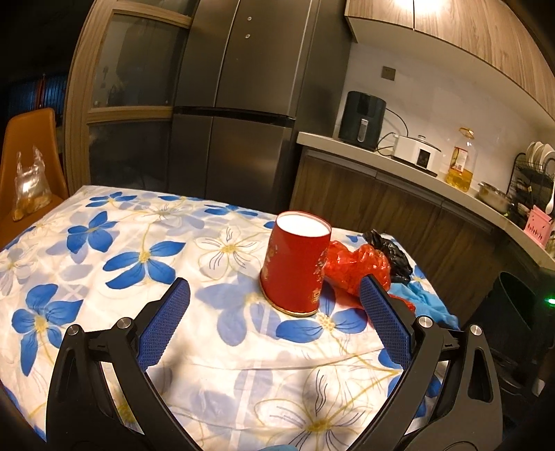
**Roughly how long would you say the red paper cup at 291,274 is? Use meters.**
Roughly 0.101 m.

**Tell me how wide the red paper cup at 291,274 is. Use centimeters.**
It measures about 5.6 cm.

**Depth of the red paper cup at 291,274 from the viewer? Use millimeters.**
Maybe 183 mm.

